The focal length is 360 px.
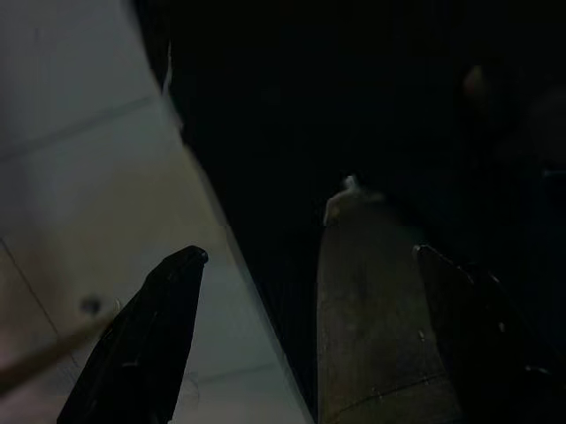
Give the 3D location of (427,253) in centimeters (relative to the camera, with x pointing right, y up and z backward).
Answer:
(4.2, -1.3, -10.4)

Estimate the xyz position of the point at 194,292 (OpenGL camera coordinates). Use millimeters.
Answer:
(-24, -22, -95)

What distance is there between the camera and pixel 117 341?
6.8 centimetres

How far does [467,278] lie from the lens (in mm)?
86

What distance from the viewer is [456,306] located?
86 mm

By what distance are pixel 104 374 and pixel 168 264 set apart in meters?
0.034

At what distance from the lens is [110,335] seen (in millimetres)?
70

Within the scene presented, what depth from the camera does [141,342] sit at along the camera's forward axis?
0.228ft

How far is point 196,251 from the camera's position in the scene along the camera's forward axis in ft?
0.342

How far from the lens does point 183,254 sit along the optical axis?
10.1 cm

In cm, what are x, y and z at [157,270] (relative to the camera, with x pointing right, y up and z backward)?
(-3.2, -1.5, -9.1)

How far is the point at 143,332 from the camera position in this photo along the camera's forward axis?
2.80 inches

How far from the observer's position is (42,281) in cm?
84.8
